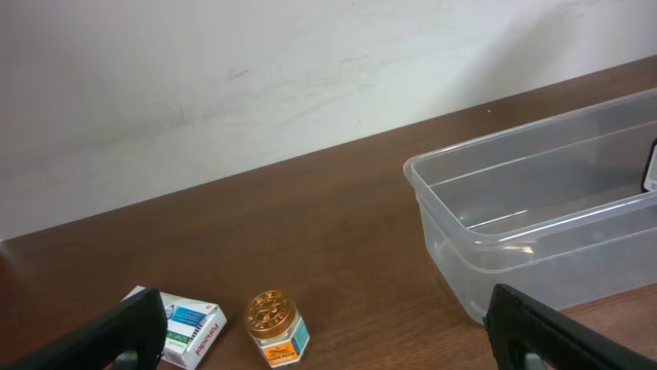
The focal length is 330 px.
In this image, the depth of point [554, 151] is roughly 326 mm.
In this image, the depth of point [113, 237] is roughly 529 mm.
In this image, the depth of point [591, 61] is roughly 646 mm.
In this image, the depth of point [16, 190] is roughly 571 mm.
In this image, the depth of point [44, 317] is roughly 399 mm.
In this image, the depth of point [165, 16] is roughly 496 mm.
